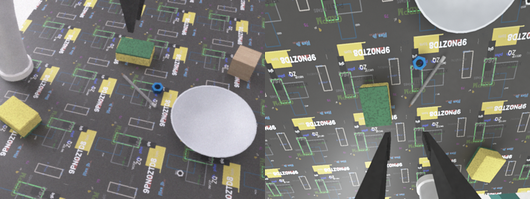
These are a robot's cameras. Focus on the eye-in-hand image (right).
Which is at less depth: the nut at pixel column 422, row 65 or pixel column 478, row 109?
nut at pixel column 422, row 65

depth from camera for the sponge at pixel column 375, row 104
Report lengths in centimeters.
28.0

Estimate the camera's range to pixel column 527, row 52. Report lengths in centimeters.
27.4

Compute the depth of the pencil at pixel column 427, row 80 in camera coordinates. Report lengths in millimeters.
288

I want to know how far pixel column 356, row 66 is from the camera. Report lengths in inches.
11.2

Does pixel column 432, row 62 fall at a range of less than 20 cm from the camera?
Nope

